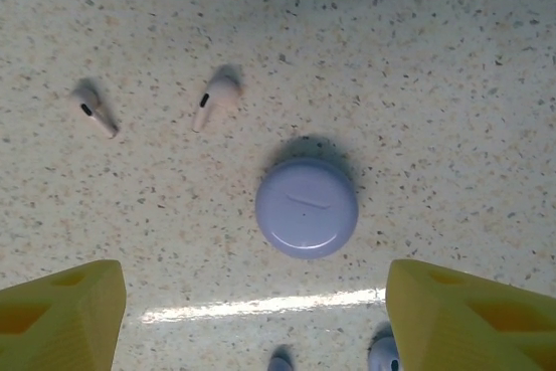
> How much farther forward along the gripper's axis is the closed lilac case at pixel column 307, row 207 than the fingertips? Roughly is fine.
8 centimeters.
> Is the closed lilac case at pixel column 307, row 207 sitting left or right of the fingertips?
Right.
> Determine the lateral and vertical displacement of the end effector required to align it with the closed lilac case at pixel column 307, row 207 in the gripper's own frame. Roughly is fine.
Right by 3 centimeters / down by 4 centimeters.
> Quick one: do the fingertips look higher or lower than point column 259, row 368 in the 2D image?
Higher.
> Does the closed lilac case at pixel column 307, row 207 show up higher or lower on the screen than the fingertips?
Higher.
